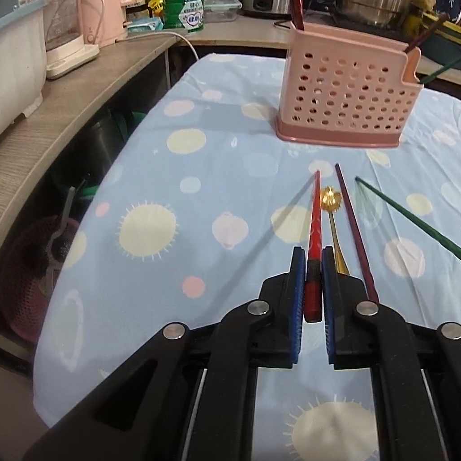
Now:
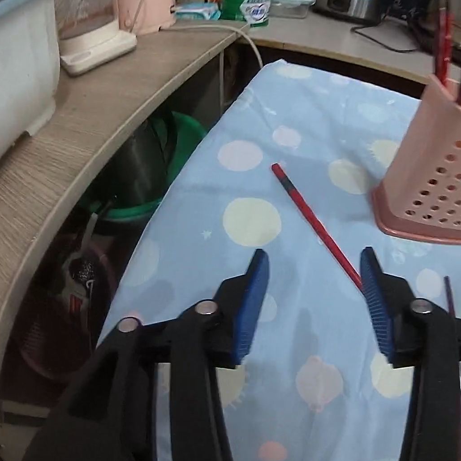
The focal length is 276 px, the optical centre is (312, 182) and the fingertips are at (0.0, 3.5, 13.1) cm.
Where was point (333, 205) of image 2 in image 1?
[244, 126]
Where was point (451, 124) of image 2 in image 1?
[298, 44]
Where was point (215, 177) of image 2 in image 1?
[162, 121]
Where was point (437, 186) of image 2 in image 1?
[306, 92]
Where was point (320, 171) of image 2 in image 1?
[235, 109]
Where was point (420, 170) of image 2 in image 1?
[292, 83]
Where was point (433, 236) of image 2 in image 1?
[325, 140]
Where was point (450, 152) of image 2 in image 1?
[305, 63]
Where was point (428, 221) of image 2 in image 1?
[313, 125]
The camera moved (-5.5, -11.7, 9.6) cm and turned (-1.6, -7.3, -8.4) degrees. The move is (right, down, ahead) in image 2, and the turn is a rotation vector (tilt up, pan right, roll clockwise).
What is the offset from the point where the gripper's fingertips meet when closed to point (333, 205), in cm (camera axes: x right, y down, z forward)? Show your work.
In image 1: (244, 126)
Lens distortion: small
With the camera's turn undone = (244, 126) rotated by (1.6, 7.3, 8.4) degrees = (289, 113)
Shift in y = 113 − 205 = -92 px
Pixels from centre = 113 − 182 = -69 px
Depth = (focal length × move down − pixels from centre × move ahead) / shift = (276 × (-11.7) − (-69) × 9.6) / (-92) = (-3229.2 − (-662.4)) / (-92) = -2566.8 / (-92) = 27.9 cm
Right of the camera = (x − centre x) × depth / focal length = (333 − 312) × 27.9 / 276 = 2.1 cm
Down from the camera = (y − centre y) × depth / focal length = (205 − 182) × 27.9 / 276 = 2.3 cm
From the fingertips = (right, down, depth) − fingertips = (2.1, 2.3, 27.9) − (0.0, 3.5, 13.1) = (2.1, -1.2, 14.8) cm
Between the fingers? no
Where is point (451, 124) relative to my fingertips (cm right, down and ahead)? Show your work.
In image 1: (298, 44)
Lens distortion: too large to triangulate
Estimated depth ≈ 17.2 cm
Right of the camera ≈ 9.7 cm
Down from the camera ≈ -4.0 cm
From the fingertips = (right, down, depth) − fingertips = (9.7, -4.0, 17.2) − (0.0, 3.5, 13.1) = (9.7, -7.5, 4.1) cm
Between the fingers? no
